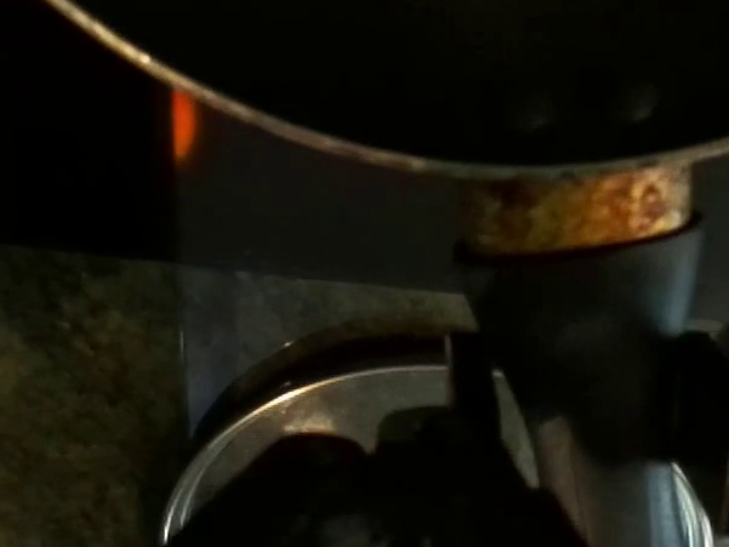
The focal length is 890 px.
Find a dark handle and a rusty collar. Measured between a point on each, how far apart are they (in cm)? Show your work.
Dark handle: pixel (598, 305), depth ~ 14.4 cm
Rusty collar: pixel (587, 211), depth ~ 13.8 cm
Difference in the image plane ~ 1.5 cm
Depth difference = 14.4 - 13.8 = 0.6 cm
Straight-line distance = sqrt(difference in the image plane**2 + depth difference**2) = sqrt(1.5**2 + 0.6**2) = 1.6 cm
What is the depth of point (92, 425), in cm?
29.7
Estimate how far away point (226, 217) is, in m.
0.249
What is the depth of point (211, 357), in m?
0.280
